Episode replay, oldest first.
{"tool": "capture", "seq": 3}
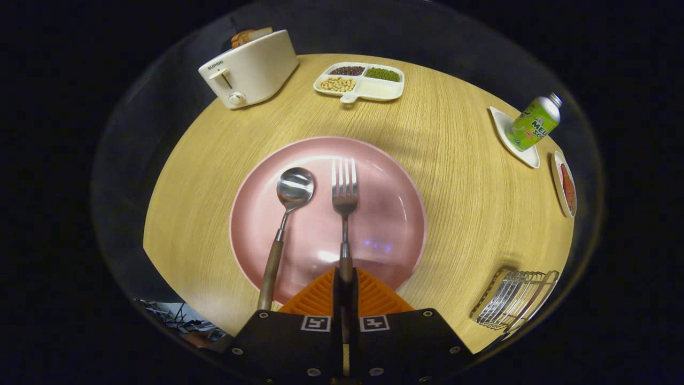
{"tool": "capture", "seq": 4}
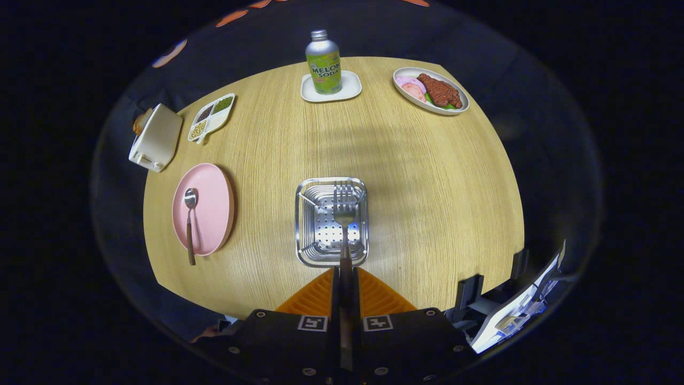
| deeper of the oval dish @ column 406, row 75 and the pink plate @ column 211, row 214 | oval dish |
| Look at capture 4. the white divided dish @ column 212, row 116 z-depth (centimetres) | 33.6 |
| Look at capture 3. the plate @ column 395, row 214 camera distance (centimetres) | 18.4 |
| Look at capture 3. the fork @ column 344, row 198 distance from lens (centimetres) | 18.8 |
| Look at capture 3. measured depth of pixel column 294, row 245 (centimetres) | 18.6 |
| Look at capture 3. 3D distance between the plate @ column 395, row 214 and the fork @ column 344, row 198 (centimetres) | 5.8 |
